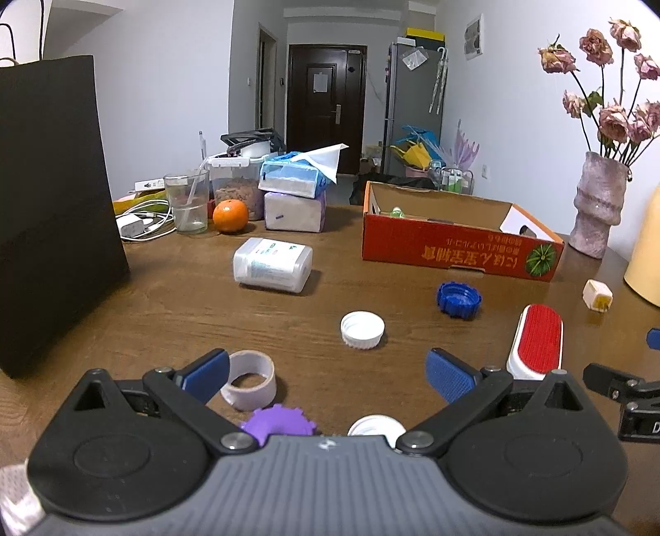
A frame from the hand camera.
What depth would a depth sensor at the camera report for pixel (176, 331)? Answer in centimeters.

approx. 29 cm

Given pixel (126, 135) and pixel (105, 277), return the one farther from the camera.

pixel (126, 135)

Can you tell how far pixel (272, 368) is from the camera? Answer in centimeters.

approx. 22 cm

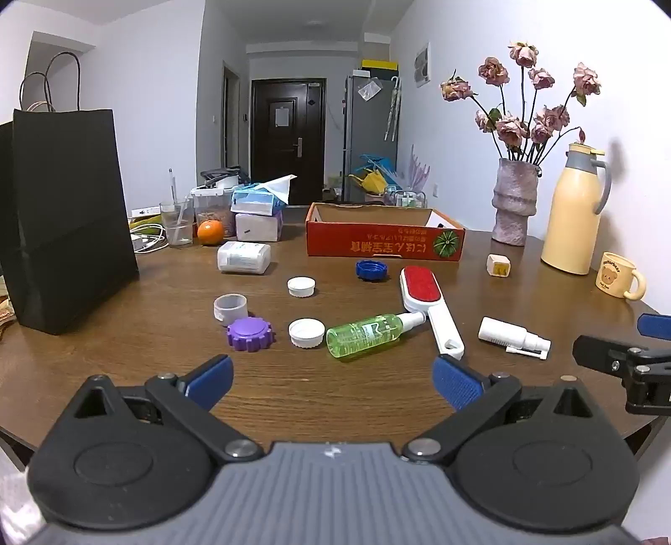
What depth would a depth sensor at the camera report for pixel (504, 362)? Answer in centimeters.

approx. 32 cm

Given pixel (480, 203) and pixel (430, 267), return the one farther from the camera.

pixel (480, 203)

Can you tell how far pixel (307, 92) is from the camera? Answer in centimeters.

approx. 428 cm

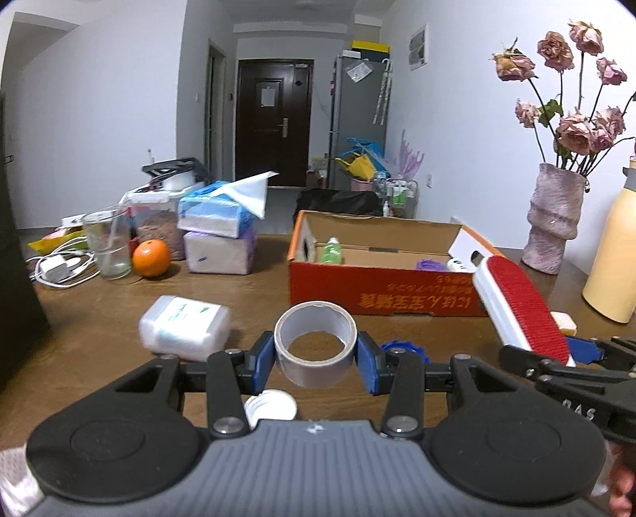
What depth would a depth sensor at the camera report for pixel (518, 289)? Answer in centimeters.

approx. 21 cm

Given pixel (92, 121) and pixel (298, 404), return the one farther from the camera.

pixel (92, 121)

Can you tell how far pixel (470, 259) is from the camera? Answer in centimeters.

approx. 49 cm

